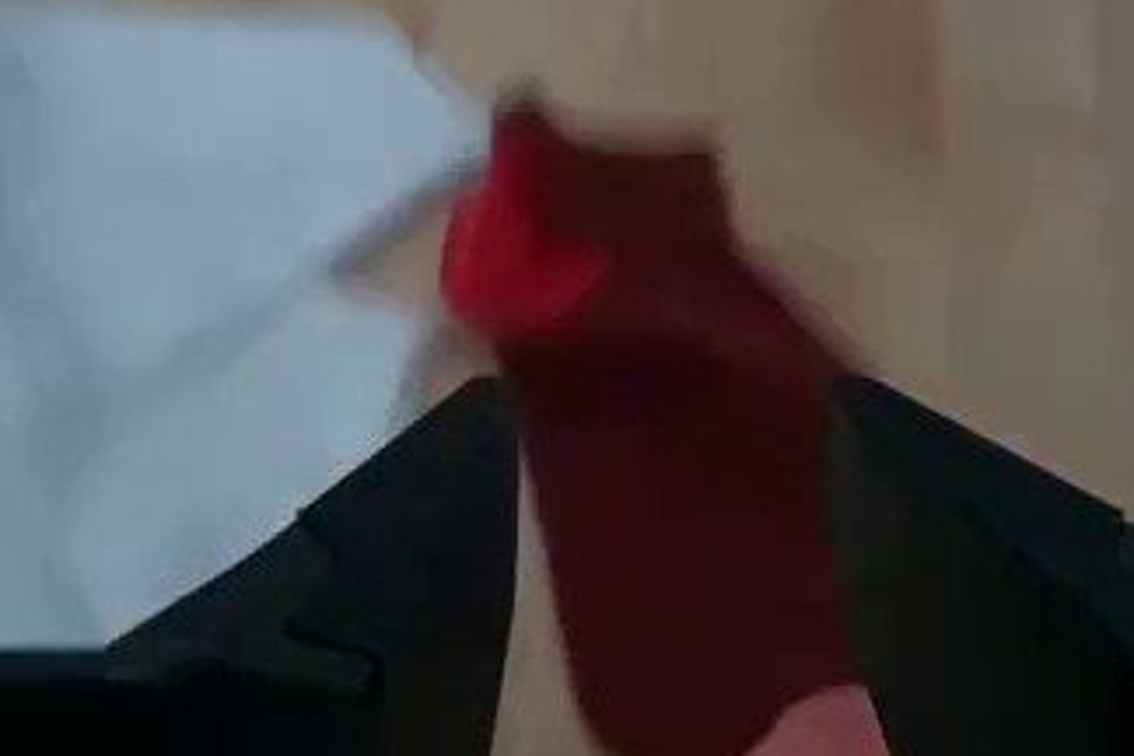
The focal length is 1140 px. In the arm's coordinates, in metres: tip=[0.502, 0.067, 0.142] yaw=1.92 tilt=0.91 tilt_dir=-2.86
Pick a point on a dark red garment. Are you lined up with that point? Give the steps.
Dark red garment: at (666, 362)
Spot straight below the gripper: (554, 676)
Error right in the image: about 0.022 m
Error up in the image: about 0.059 m
Image right, in the arm's axes = (cos(yaw), sin(yaw)) = (cos(1.92), sin(1.92)) = (-0.342, 0.940)
Image up, in the arm's axes = (-sin(yaw), cos(yaw)) = (-0.940, -0.342)
Move = error right * image right + error up * image up = 0.022 * (-0.342, 0.940) + 0.059 * (-0.940, -0.342) = (-0.063, 0.001) m
Target = tip + move = (0.502, 0.067) + (-0.063, 0.001) = (0.439, 0.068) m
Length of the move = sqrt((-0.063)^2 + 0.001^2) = 0.063 m
Lined up (within 0.02 m)? 0.063 >= 0.02, so no
